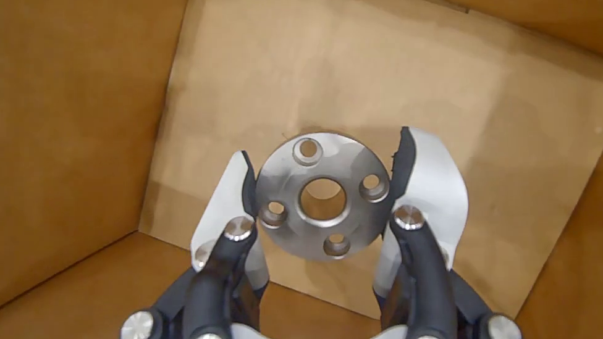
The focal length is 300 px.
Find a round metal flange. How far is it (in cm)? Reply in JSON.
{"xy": [338, 159], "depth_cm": 10.9}
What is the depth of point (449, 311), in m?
0.064
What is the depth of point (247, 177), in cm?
10.5
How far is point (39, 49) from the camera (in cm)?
11.7
